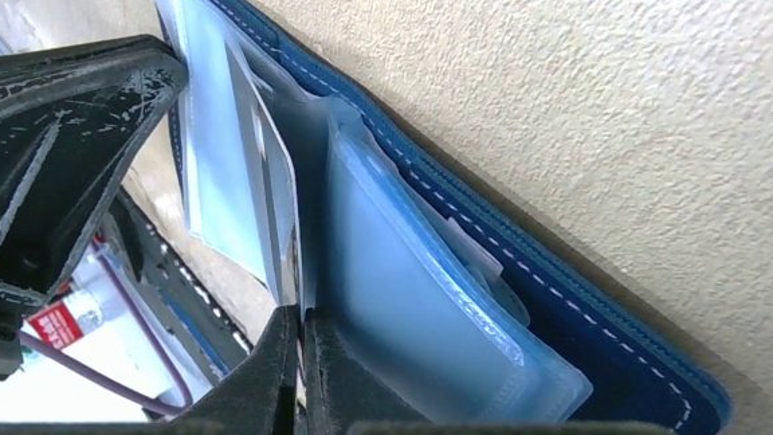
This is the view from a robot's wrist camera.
Are my finger tips less than 5.7 inches off from the card holder seen at (655, 388)? True or false?
Answer: True
